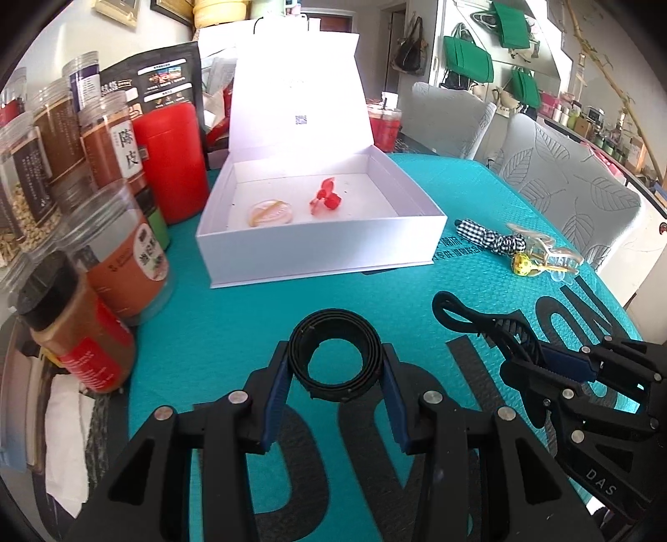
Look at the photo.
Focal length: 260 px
1. What's the camera's distance to the open white box at pixel <321, 254>? Write numbers in words.
Twenty-two centimetres
2. please estimate depth for the yellow ball at pixel <521, 265>
Write numbers in words.
Twenty-four centimetres
3. When you look at this photo, can you tell me which of the two, the point at <388, 135> or the red canister at pixel <173, 163>, is positioned farther away from the camera that took it?
The point at <388, 135>
4. Depth reading at the red clip at pixel <327, 198>? Write numbers in words.
Thirty centimetres
5. Estimate the distance between the camera and the checkered scrunchie at pixel <488, 238>. Write numbers in words.
Twenty-seven centimetres
6. how far away is the point at <514, 270> from the camera in this shot
Write numbers in words.
Twenty-five centimetres
7. I'd like the distance from the camera to the point at <387, 319>. Write numbers in words.
Twenty-one centimetres
8. Say the depth of the point at <450, 258>. Write numbers in words.
Twenty-six centimetres
